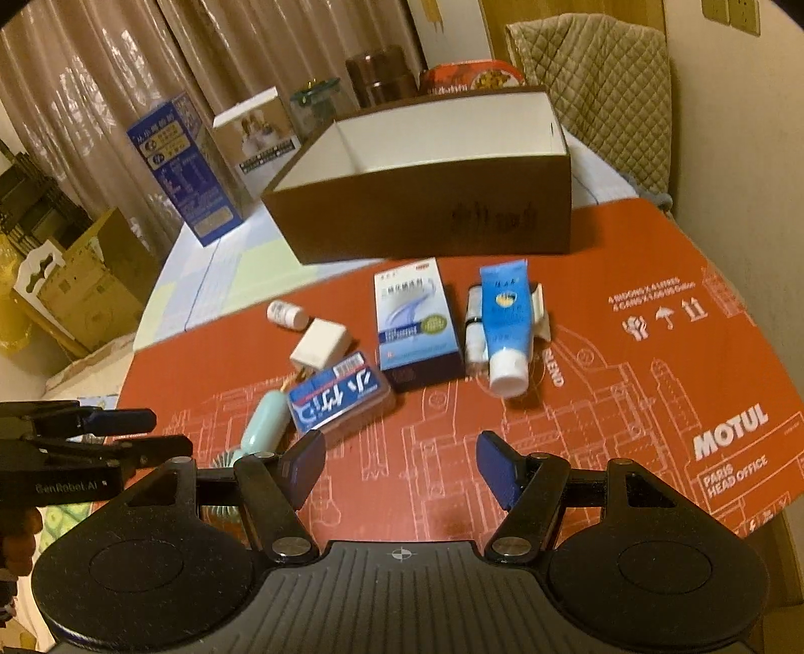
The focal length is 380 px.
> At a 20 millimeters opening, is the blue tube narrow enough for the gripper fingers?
No.
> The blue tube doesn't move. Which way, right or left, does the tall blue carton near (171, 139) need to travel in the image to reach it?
Right.
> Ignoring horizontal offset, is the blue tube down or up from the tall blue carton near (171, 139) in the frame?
Down.
